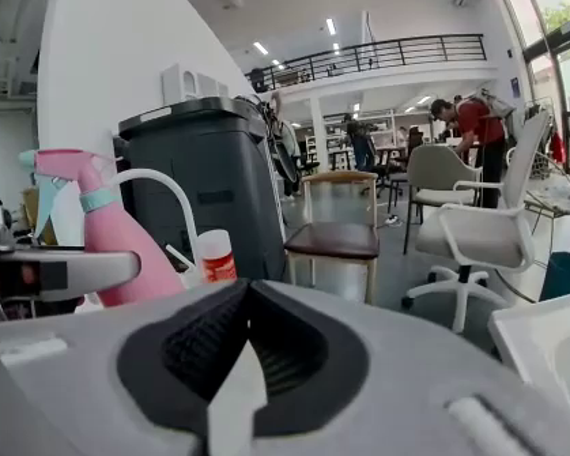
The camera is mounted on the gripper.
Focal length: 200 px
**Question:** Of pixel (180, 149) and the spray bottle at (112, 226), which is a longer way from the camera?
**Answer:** That would be pixel (180, 149).

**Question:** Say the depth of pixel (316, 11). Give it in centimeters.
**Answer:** Estimated at 364.3cm.

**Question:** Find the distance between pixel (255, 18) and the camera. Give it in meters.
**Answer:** About 3.887m.

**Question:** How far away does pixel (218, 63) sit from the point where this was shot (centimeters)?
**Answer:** Looks like 235.7cm.

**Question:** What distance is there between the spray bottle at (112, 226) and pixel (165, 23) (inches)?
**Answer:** My estimate is 112.4in.

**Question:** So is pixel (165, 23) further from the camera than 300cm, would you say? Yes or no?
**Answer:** no

